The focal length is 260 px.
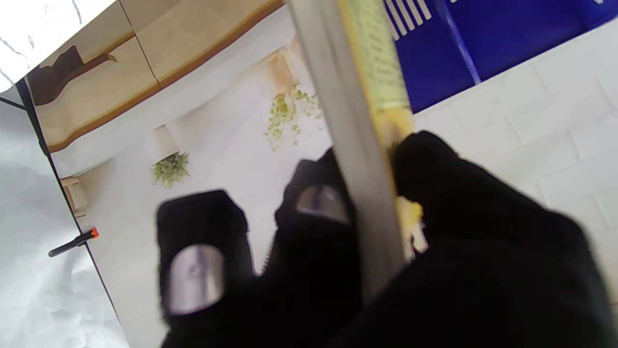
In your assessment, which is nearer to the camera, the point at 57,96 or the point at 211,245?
the point at 211,245

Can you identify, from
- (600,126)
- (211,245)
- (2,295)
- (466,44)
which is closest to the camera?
(211,245)

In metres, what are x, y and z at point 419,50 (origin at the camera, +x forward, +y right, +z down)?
(0.240, 0.106, -0.114)

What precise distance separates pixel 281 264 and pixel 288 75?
0.41 m

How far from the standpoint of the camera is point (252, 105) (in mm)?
453

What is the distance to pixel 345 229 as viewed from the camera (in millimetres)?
73

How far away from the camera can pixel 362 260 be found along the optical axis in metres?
0.08

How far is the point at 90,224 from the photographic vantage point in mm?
558

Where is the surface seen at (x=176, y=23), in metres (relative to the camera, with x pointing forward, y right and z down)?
(0.445, -0.218, -0.257)

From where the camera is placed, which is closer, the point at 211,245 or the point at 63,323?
the point at 211,245

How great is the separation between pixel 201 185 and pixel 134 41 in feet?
0.91

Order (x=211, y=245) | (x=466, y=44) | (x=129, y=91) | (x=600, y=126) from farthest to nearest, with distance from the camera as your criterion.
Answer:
(x=129, y=91)
(x=600, y=126)
(x=466, y=44)
(x=211, y=245)

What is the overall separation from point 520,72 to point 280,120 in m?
0.38

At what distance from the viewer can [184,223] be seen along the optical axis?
0.247ft

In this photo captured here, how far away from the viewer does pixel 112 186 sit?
531mm

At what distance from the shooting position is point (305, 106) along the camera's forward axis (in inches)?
17.17

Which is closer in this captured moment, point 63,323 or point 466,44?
point 466,44

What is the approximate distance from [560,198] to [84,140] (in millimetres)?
834

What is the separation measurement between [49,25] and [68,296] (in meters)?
1.01

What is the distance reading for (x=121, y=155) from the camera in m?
0.51

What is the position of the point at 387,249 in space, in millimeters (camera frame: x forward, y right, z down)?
(75, 24, 21)

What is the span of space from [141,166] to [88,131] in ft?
0.39

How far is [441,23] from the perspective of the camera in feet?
0.74
